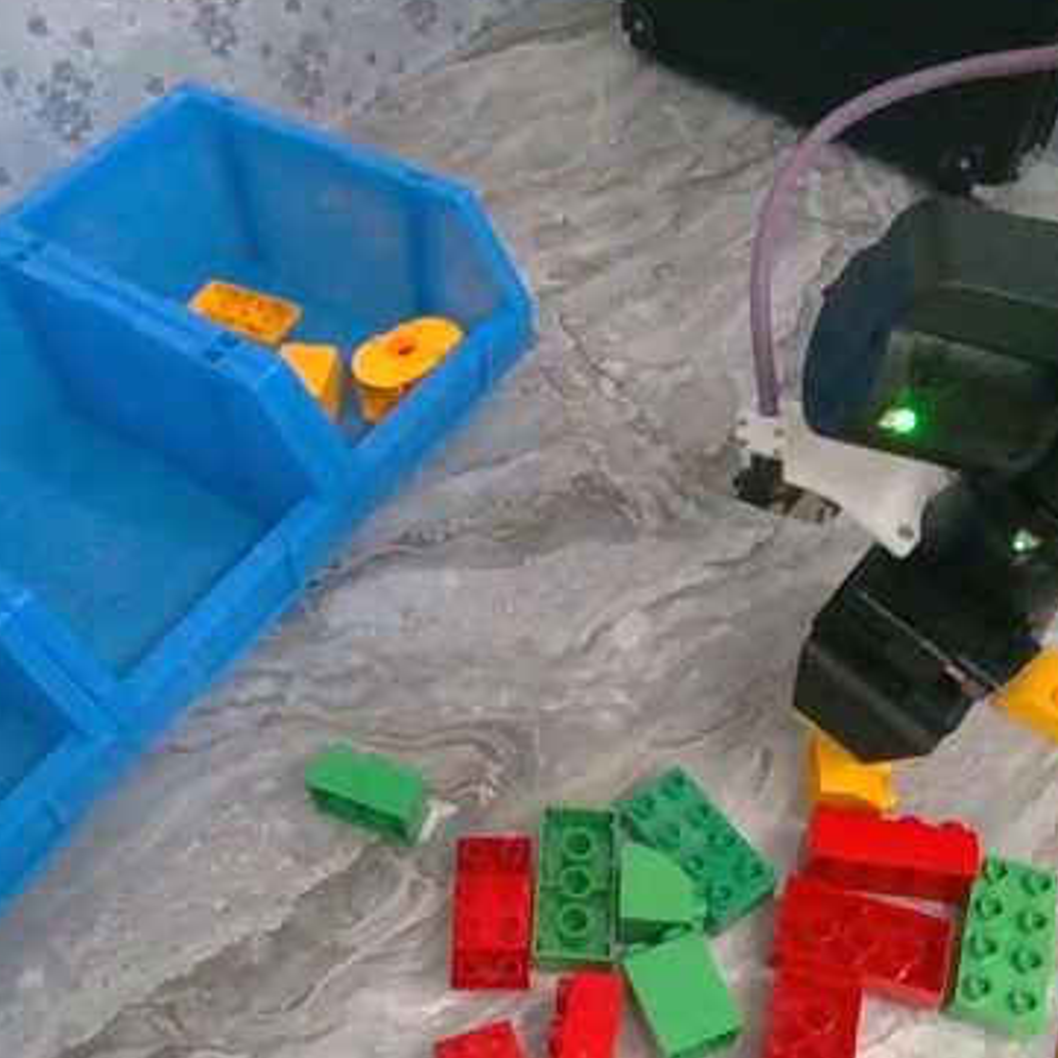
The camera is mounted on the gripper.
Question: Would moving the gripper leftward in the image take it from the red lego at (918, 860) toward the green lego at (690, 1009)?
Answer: Yes.

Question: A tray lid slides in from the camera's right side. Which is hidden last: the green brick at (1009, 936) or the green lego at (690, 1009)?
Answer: The green lego.

